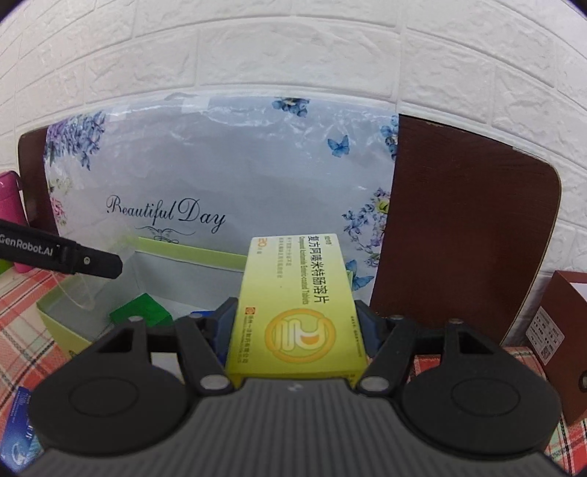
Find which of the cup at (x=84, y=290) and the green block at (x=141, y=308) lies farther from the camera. the green block
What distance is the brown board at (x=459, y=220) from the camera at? ~22.3cm
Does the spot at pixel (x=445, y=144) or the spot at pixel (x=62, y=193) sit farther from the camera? the spot at pixel (x=62, y=193)
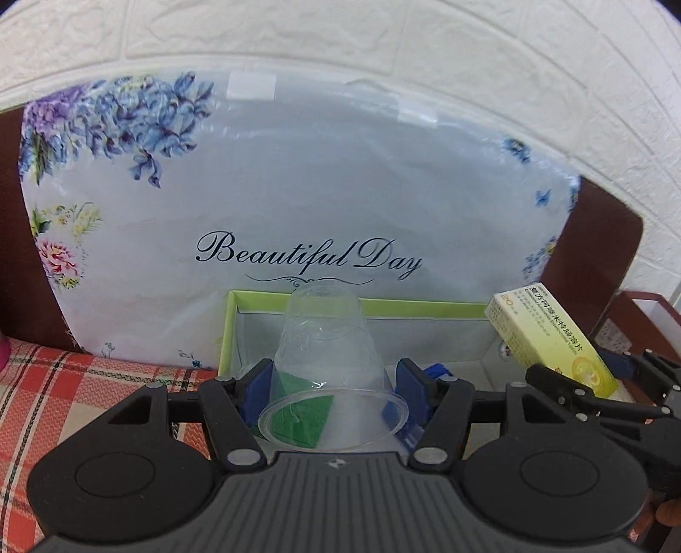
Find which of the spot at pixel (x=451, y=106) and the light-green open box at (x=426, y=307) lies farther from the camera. the light-green open box at (x=426, y=307)
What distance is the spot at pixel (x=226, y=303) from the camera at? ~24.2cm
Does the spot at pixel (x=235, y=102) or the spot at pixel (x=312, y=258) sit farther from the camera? the spot at pixel (x=312, y=258)
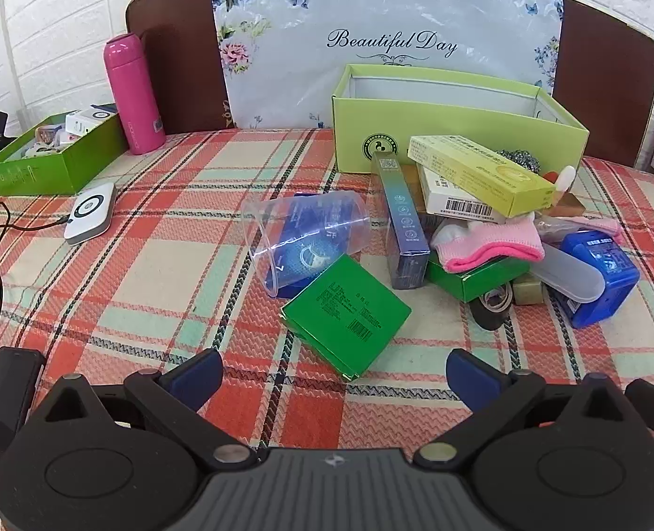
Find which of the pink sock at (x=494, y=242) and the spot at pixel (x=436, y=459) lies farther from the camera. the pink sock at (x=494, y=242)
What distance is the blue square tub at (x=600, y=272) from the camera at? ~17.8cm
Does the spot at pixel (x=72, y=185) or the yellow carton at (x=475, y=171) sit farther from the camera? the spot at pixel (x=72, y=185)
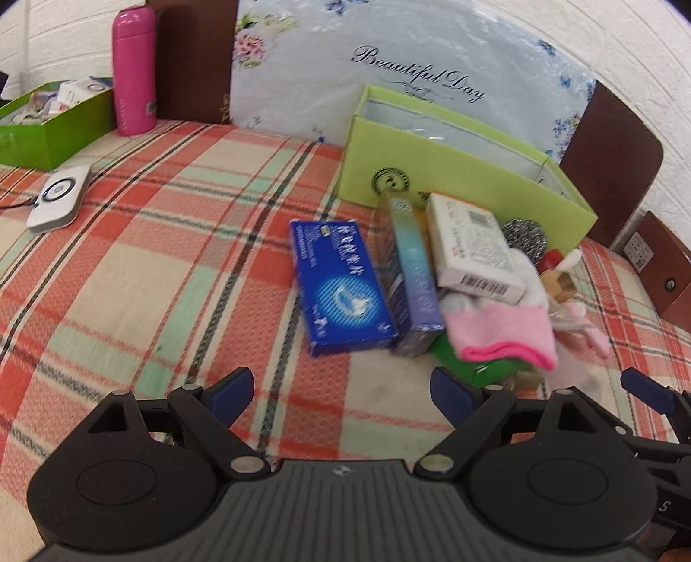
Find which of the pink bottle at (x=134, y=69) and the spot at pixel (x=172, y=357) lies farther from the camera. the pink bottle at (x=134, y=69)
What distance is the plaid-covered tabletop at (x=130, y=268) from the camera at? ~20.2cm
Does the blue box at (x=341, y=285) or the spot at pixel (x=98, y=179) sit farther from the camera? the spot at pixel (x=98, y=179)
